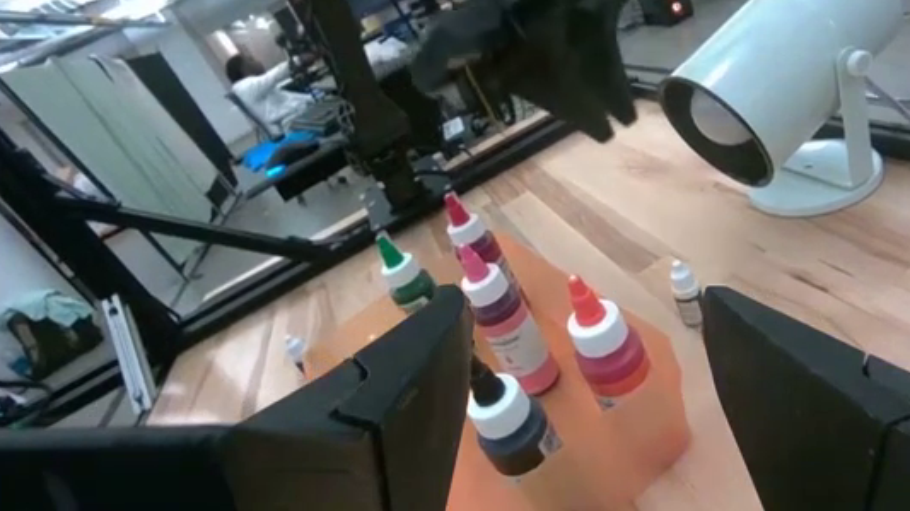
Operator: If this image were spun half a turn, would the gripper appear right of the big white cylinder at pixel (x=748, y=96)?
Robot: yes
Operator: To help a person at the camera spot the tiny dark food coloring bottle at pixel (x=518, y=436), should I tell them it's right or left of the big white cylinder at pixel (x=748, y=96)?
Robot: left
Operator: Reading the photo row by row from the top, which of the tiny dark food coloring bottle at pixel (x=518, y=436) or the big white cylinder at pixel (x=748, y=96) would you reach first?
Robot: the big white cylinder
